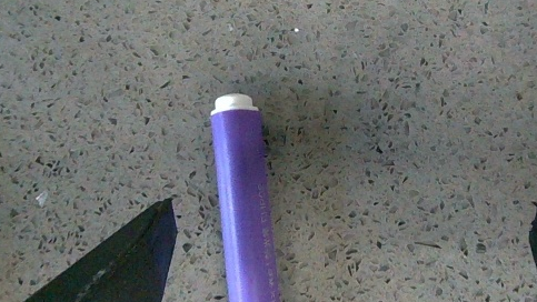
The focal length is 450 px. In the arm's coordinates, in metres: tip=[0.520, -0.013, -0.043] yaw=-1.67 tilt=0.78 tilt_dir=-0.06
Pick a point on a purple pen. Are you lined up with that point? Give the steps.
Purple pen: pixel (247, 225)
Spot straight below the gripper: (340, 226)
Error right in the picture ~ -0.028 m
Error up in the picture ~ -0.001 m
Picture right, in the arm's axes = (cos(yaw), sin(yaw)) = (cos(-1.67), sin(-1.67)) = (-0.099, -0.995)
Picture up, in the arm's axes = (-sin(yaw), cos(yaw)) = (0.995, -0.099)
Move = error right * picture right + error up * picture up = -0.028 * (-0.099, -0.995) + (-0.001) * (0.995, -0.099) = (0.002, 0.028) m
New position = tip + move = (0.520, -0.013) + (0.002, 0.028) = (0.522, 0.015) m
Distance to move = sqrt(0.002**2 + 0.028**2) = 0.028 m
Lined up (within 0.02 m)? 0.028 >= 0.02, so no
